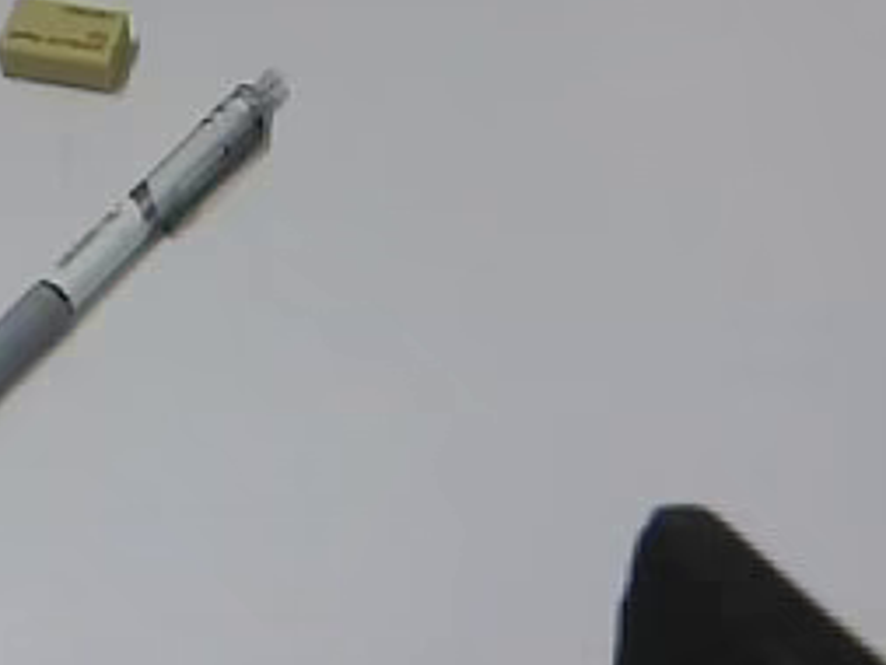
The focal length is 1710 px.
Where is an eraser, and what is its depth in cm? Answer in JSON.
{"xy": [75, 43], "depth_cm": 46.1}
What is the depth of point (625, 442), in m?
0.393
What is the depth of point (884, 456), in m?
0.390
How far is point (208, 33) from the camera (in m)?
0.478
